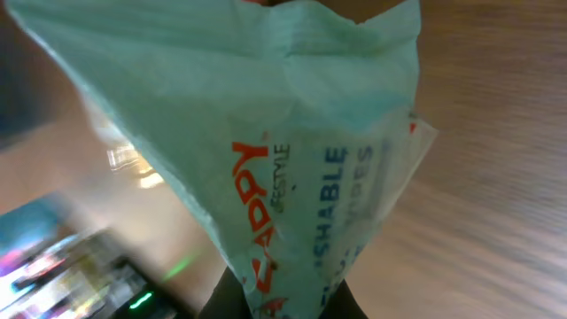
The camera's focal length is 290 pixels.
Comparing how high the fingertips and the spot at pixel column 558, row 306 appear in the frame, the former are higher.
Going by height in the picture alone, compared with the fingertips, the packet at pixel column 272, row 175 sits higher.
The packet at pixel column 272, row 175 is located 0.04 m from the end effector's fingertips.
